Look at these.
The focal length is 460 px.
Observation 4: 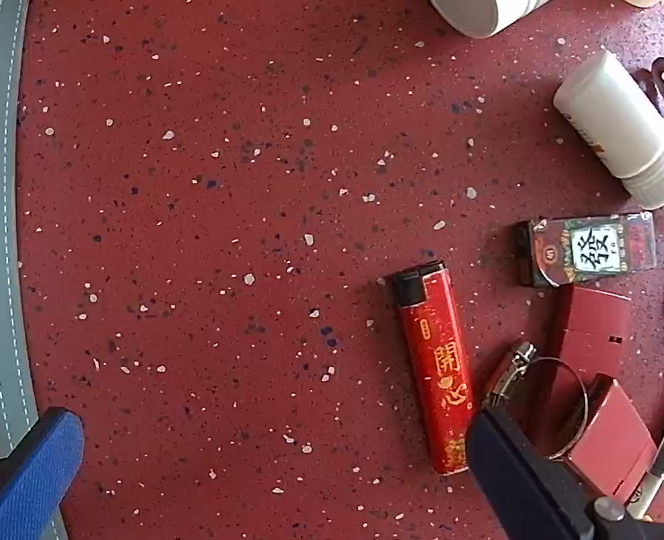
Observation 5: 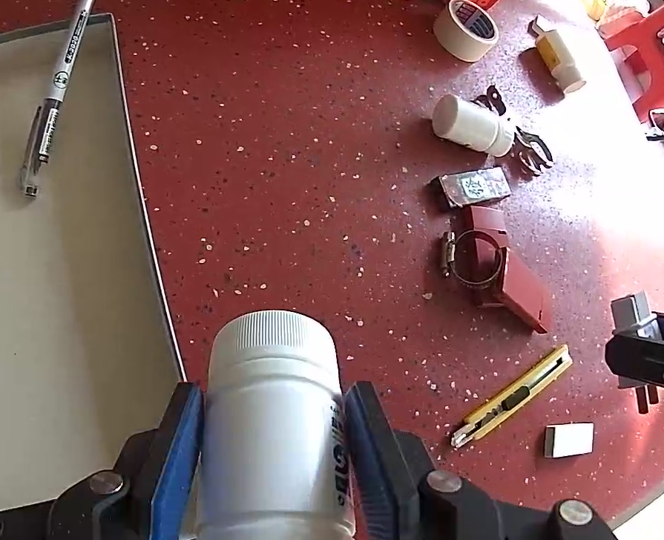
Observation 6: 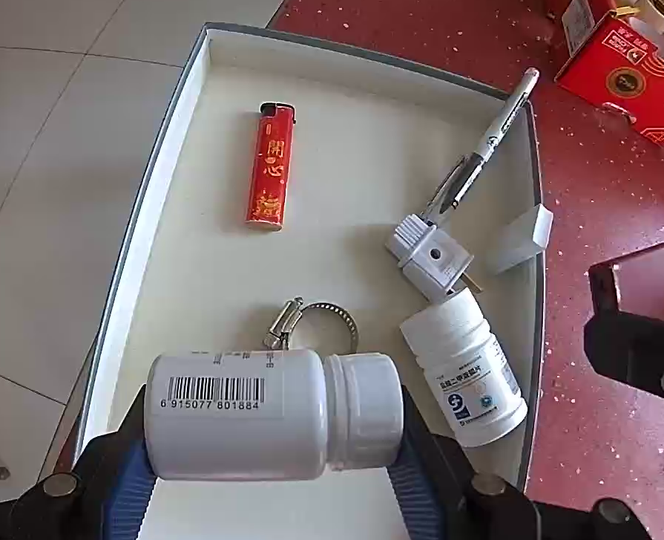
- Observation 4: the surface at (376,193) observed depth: 197 mm
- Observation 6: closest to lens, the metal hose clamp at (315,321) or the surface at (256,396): The surface at (256,396)
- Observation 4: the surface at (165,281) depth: 188 mm
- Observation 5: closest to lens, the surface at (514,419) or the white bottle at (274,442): The white bottle at (274,442)
